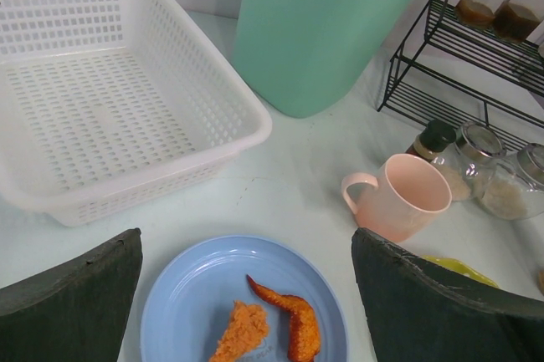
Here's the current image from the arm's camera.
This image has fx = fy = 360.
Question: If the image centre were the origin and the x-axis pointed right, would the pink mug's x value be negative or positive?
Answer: positive

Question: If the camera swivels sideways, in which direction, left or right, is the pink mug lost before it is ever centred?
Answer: left

